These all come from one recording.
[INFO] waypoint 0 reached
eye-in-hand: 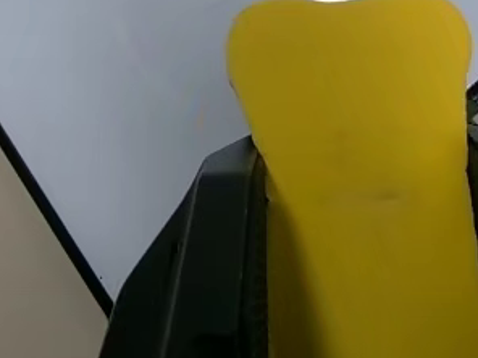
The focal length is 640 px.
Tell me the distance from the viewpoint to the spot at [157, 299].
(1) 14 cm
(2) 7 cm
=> (2)
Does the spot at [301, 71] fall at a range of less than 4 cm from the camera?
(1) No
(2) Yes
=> (1)
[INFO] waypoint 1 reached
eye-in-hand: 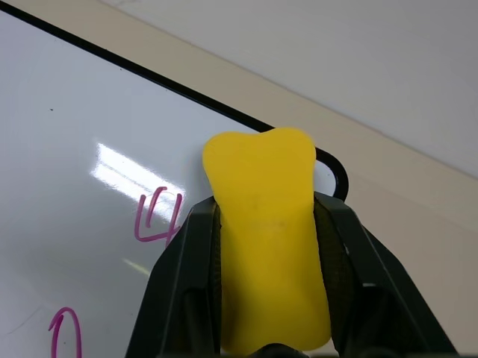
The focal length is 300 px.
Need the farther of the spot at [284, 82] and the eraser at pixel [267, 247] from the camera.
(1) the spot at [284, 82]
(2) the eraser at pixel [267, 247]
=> (1)
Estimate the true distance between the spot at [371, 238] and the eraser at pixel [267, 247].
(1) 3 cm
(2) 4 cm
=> (1)
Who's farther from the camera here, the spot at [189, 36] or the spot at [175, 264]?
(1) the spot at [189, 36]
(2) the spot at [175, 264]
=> (1)
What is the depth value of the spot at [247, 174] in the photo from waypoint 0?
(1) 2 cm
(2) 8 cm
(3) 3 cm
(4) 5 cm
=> (2)
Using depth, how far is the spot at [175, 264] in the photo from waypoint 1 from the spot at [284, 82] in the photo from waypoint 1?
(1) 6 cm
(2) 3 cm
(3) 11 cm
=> (3)
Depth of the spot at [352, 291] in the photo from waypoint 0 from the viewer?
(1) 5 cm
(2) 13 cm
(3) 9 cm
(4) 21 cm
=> (3)
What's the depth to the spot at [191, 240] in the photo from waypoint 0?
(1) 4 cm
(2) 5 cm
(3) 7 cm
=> (3)
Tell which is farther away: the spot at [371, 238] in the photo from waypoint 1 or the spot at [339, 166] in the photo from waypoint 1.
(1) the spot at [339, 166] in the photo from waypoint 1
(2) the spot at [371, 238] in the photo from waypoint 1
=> (1)
